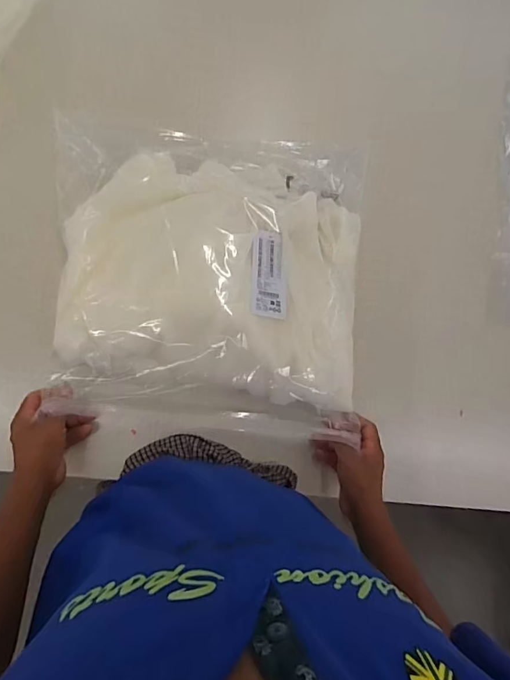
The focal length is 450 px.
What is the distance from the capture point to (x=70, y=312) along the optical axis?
1.859 feet

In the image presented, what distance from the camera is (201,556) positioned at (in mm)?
304

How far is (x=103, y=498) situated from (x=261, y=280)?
322mm

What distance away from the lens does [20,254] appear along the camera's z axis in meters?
0.620

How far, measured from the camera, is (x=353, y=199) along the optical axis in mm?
682

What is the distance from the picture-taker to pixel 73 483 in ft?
2.585

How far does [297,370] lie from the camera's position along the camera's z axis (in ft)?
1.897

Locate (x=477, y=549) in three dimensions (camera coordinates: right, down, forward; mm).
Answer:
(675, 633, 1407)

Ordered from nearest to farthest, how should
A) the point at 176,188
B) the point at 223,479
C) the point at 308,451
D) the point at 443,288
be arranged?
the point at 223,479
the point at 176,188
the point at 308,451
the point at 443,288

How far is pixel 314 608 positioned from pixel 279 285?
16.01 inches

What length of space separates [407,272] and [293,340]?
24.3 centimetres

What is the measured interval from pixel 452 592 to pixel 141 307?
4.605 ft

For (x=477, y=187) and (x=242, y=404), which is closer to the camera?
(x=242, y=404)

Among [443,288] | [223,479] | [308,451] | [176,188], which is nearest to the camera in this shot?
[223,479]

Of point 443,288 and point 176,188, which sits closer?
point 176,188

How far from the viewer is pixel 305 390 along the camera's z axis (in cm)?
57.6

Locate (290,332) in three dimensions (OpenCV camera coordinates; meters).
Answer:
(0.045, -0.010, 0.585)

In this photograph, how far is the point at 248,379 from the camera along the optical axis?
580 mm

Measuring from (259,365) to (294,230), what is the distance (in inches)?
7.54

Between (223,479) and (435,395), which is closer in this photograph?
(223,479)

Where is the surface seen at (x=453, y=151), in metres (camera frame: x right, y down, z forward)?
(0.322, -0.307, 0.735)

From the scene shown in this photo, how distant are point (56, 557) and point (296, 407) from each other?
331 mm

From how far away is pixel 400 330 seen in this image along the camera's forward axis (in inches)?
27.39
